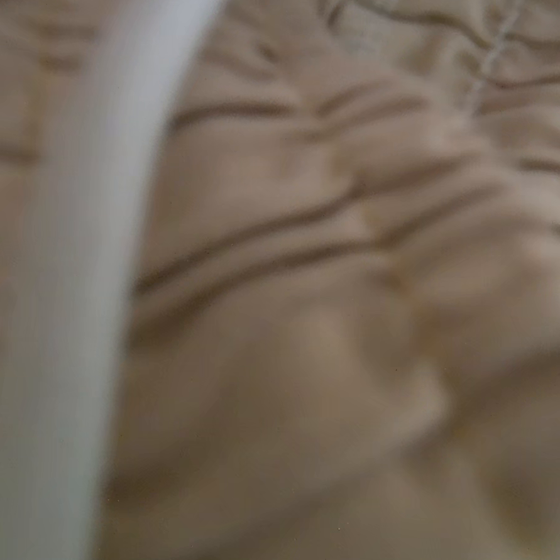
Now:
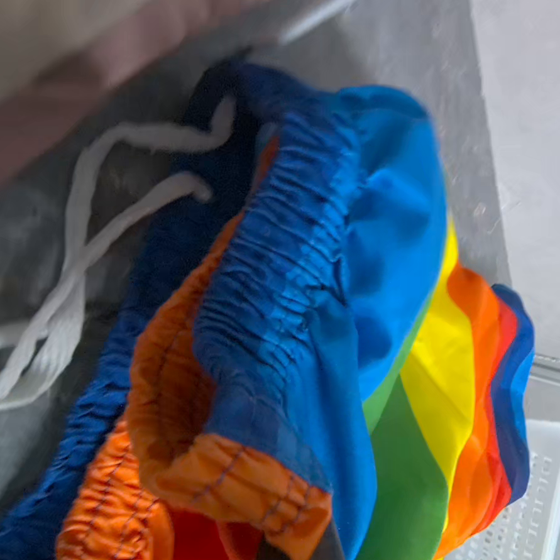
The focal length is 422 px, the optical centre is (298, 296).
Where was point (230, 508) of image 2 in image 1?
moved
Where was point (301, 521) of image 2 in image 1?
moved
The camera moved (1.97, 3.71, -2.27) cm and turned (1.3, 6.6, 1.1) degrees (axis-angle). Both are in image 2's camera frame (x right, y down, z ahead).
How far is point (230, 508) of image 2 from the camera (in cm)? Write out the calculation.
Same point in image 1: it moved, so can't triangulate
Depth by eye ≈ 7.9 cm
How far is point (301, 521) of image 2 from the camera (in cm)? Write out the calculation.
Same point in image 1: it moved, so can't triangulate
Depth by eye ≈ 7.7 cm
